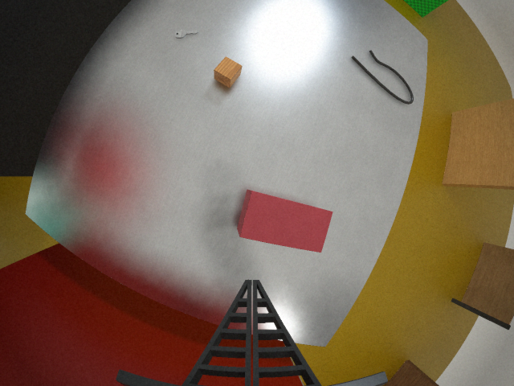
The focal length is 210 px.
[request] How far away from the fingertips is the block @ x=283, y=222?
A. 0.272 m
B. 0.058 m
C. 0.163 m
D. 0.097 m
[reply] C
[request] The gripper must shift which way to line up with the point at x=210, y=257, left or right?
A. right
B. left
[reply] B
[request] Horizontal and vertical move so the jaws point at the block @ x=227, y=71?
A. left by 0.037 m, up by 0.143 m
B. right by 0.037 m, up by 0.143 m
C. right by 0.037 m, down by 0.143 m
D. left by 0.037 m, down by 0.143 m
[reply] A
